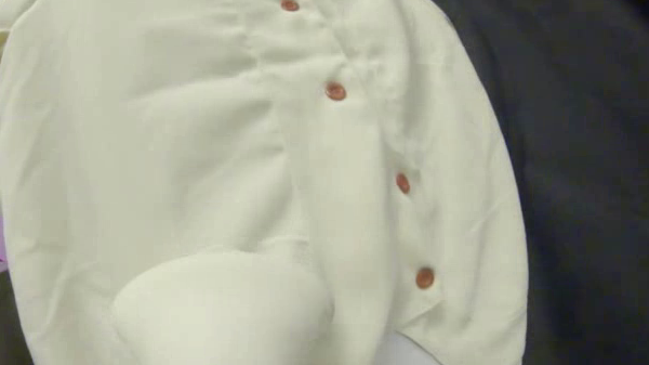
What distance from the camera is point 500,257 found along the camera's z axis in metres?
0.264

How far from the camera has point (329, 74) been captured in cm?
23.6

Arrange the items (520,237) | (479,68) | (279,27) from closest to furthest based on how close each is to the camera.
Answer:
(279,27)
(520,237)
(479,68)

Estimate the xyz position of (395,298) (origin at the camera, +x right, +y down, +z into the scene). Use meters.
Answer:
(0.050, 0.083, 0.220)

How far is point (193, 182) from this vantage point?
18.0cm

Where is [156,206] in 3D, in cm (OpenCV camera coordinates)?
(-8.6, 1.1, 16.8)

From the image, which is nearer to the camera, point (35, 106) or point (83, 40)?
point (35, 106)

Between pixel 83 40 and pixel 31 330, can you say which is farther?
pixel 83 40

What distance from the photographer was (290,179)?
0.206m

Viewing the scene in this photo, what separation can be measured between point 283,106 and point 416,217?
12.3cm

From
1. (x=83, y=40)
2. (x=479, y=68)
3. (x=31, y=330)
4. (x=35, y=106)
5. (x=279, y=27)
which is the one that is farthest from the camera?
(x=479, y=68)

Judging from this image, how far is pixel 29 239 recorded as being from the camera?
5.24 inches

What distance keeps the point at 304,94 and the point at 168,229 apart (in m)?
0.127

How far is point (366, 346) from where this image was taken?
0.195m

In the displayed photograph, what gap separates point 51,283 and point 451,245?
0.869 feet

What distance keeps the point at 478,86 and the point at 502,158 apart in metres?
0.083

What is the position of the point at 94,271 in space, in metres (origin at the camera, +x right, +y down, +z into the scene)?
(-0.115, 0.047, 0.146)

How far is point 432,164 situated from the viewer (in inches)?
10.52

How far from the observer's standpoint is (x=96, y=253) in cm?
14.9

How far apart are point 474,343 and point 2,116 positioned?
365mm

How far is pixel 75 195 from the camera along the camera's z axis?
0.495ft

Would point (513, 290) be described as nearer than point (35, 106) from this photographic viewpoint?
No

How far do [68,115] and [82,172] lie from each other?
0.042 metres
